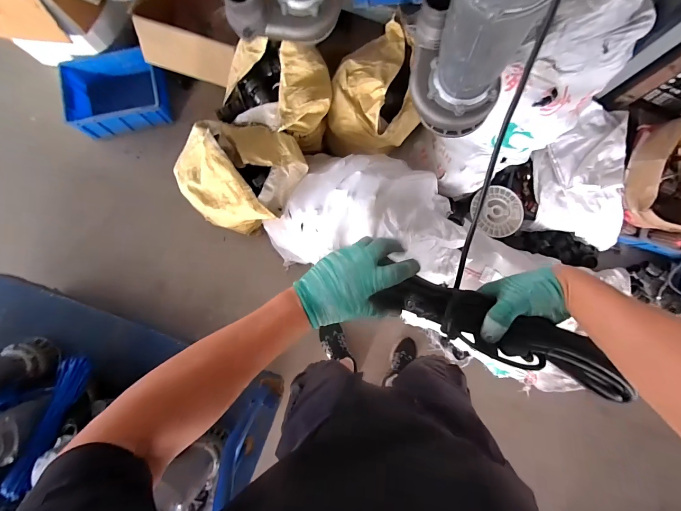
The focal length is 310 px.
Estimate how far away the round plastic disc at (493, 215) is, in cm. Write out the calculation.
Edges: (469, 212), (524, 212)
Physical size ≈ 21.3 cm
Size in the image = 524 − 469 = 55 px
Distance = focal length × physical size / size in the image = 310 × 21.3 / 55 = 120.1 cm
